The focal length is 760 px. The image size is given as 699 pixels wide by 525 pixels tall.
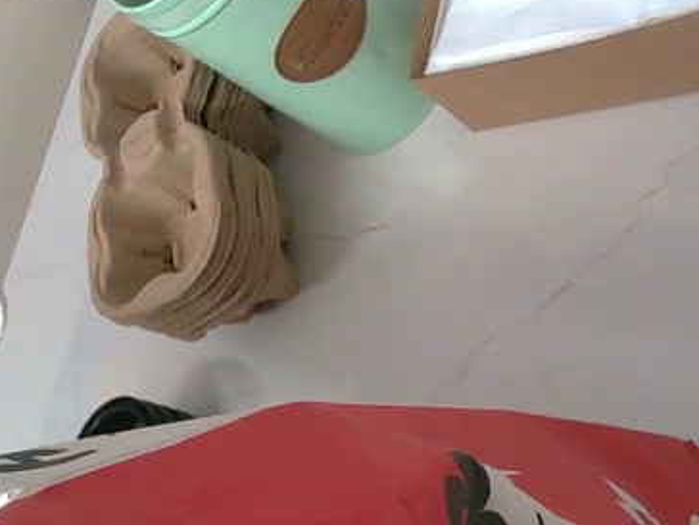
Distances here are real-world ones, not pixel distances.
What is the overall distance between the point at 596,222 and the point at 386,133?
14.5 cm

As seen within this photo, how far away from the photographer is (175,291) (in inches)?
15.77

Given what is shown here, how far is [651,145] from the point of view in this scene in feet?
1.112

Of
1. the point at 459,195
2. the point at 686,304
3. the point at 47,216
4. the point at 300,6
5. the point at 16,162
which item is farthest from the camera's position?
the point at 16,162

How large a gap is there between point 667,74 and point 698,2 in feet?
0.126

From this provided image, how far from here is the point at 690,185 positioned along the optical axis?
0.320m

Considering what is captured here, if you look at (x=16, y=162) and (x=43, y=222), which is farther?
(x=16, y=162)

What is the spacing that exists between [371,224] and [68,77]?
1.865ft

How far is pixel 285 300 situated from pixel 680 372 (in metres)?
0.250

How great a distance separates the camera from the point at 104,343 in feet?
1.974

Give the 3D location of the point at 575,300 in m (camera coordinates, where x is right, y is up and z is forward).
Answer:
(0.104, -0.018, 0.339)

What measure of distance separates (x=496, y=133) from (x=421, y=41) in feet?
0.200

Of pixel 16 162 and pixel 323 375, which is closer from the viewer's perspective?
pixel 323 375

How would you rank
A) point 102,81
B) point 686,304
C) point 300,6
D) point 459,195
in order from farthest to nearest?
point 102,81, point 459,195, point 300,6, point 686,304

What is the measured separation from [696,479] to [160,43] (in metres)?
0.415

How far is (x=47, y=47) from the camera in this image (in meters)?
0.864

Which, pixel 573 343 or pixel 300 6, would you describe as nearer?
pixel 573 343

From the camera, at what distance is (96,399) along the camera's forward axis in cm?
58.5

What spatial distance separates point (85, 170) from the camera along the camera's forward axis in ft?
2.334

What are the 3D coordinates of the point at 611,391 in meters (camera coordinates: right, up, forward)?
(0.113, -0.055, 0.314)

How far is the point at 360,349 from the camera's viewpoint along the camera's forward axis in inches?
16.55

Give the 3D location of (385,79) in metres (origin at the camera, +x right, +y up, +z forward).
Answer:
(0.020, 0.096, 0.413)

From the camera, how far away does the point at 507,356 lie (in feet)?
1.163
